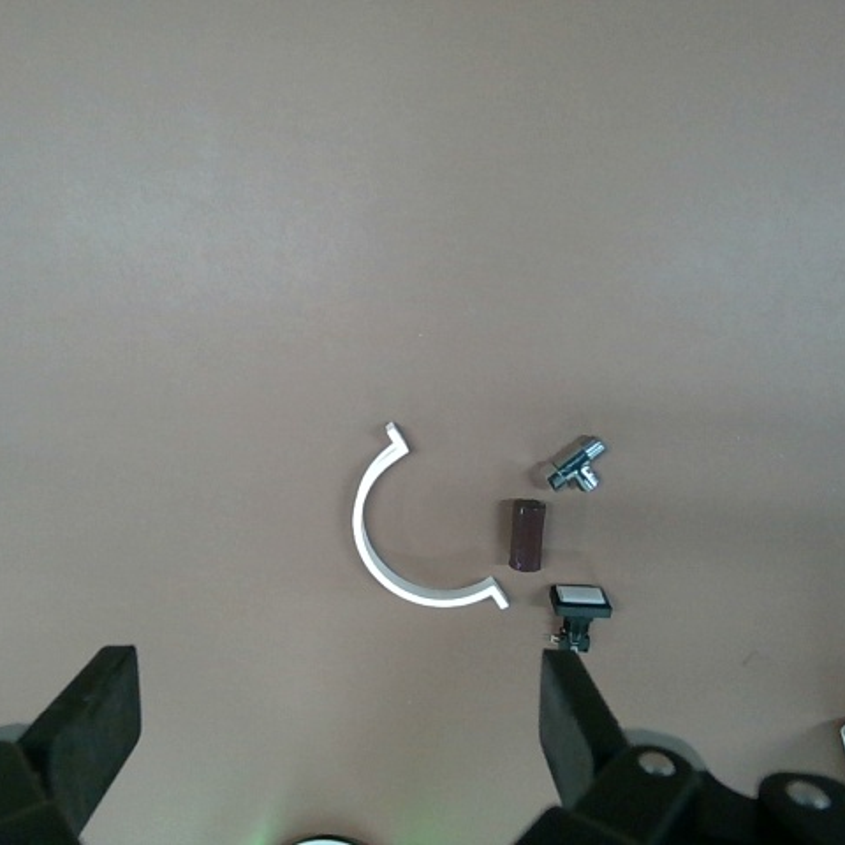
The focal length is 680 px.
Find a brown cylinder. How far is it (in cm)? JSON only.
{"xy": [527, 520], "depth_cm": 60.6}
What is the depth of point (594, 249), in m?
0.587
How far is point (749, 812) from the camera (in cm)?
10.1
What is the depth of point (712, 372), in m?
0.602
